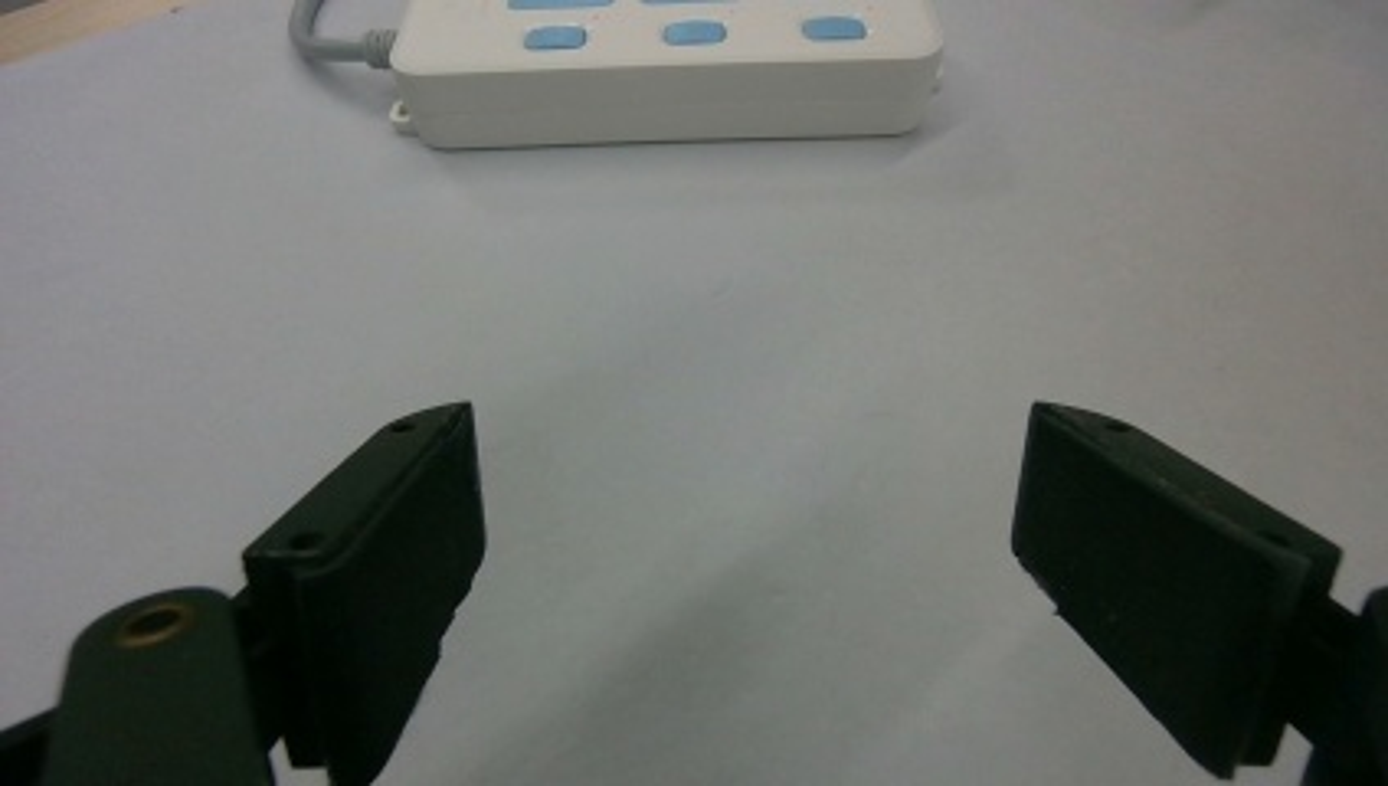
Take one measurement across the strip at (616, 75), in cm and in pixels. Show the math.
True size ≈ 16.4 cm
Edge pixels: (391, 75), (941, 75)
Apparent size = 941 - 391 = 550 px
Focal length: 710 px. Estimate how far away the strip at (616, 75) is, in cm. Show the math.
Distance = focal length × true size / apparent size = 710 × 16.4 / 550 = 21.2 cm
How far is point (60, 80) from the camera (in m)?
0.261
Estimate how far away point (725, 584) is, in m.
0.153
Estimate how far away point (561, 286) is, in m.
0.200
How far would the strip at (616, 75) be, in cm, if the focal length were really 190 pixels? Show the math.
Distance = focal length × true size / apparent size = 190 × 16.4 / 550 = 5.7 cm
